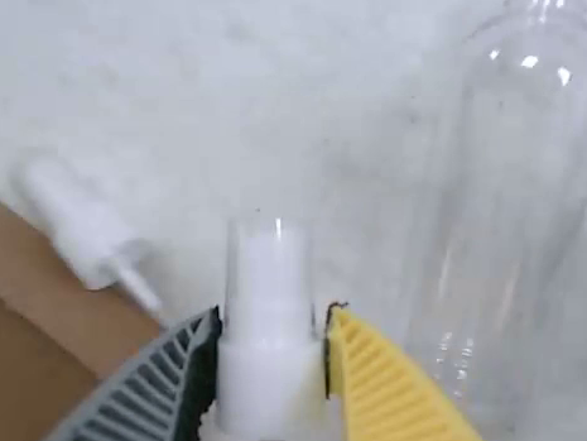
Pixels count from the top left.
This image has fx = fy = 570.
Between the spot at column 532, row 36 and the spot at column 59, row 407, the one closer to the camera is the spot at column 532, row 36.
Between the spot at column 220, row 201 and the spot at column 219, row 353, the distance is 7 cm.
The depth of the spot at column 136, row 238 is 18 cm.
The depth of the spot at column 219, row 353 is 12 cm.
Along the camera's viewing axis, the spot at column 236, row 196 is 18 cm out.
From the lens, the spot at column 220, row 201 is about 18 cm away.
